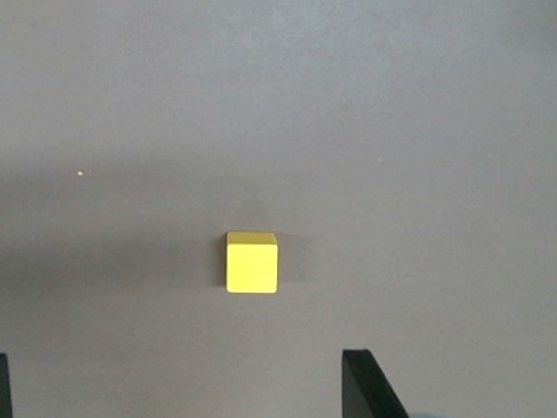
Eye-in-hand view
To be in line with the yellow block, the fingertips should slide 0.050 metres to the right.
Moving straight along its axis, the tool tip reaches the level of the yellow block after 0.383 metres.
